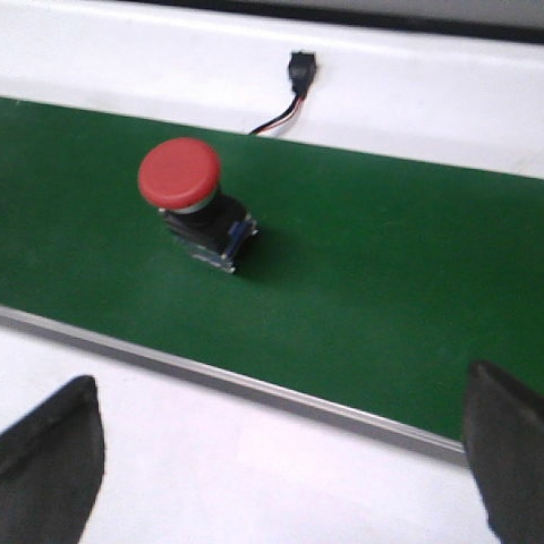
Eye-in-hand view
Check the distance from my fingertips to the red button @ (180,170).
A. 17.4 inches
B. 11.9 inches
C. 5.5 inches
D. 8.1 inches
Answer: C.
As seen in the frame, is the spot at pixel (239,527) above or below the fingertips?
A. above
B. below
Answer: B.
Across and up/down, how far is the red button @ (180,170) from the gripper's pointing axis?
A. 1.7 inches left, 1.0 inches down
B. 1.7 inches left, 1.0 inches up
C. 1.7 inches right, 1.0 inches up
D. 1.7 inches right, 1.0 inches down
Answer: B.
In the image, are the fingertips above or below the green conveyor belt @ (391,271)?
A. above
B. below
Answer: B.
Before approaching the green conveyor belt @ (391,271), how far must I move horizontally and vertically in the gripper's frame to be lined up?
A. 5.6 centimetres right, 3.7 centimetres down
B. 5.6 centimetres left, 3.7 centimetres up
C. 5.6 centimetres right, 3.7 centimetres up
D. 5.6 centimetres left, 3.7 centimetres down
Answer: A.
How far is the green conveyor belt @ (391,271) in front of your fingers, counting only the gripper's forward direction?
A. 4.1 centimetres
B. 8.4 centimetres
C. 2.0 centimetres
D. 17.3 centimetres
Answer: D.
